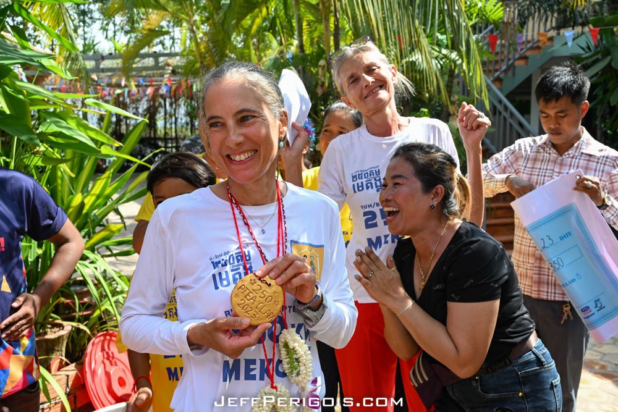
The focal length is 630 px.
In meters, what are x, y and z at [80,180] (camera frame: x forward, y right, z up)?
(4.26, -1.54, 0.18)

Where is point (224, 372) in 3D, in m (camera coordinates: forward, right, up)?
(1.54, -0.21, -0.41)

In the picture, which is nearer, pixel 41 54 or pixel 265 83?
pixel 265 83

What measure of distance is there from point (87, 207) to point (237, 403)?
290 centimetres

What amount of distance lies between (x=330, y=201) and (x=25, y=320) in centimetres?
111

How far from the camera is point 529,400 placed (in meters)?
2.13

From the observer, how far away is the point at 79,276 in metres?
4.05

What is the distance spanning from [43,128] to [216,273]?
1796mm

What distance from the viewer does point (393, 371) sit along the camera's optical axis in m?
2.94

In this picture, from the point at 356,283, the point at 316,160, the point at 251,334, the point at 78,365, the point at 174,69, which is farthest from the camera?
the point at 174,69

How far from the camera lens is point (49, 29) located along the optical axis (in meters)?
2.68

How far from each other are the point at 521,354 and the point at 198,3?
10645 millimetres

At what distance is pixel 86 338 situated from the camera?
12.8 ft

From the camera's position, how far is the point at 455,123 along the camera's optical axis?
964 centimetres

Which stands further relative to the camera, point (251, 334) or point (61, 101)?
point (61, 101)

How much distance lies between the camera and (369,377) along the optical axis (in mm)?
2865

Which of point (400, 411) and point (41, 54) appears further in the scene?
point (400, 411)

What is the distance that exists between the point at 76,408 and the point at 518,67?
11956mm

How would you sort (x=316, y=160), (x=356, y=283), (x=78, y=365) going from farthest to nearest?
(x=316, y=160) → (x=78, y=365) → (x=356, y=283)

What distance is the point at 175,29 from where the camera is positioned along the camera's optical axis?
687 inches

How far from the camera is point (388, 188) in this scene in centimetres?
238

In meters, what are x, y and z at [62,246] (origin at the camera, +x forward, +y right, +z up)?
(2.37, -0.93, -0.15)

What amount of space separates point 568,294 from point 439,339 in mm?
1064
